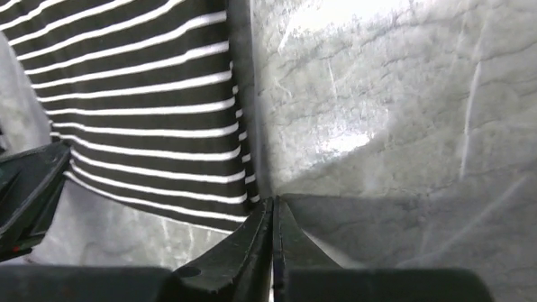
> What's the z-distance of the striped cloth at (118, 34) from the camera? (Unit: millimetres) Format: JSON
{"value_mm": 161}
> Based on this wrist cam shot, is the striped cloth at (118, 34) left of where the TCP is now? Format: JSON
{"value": true}
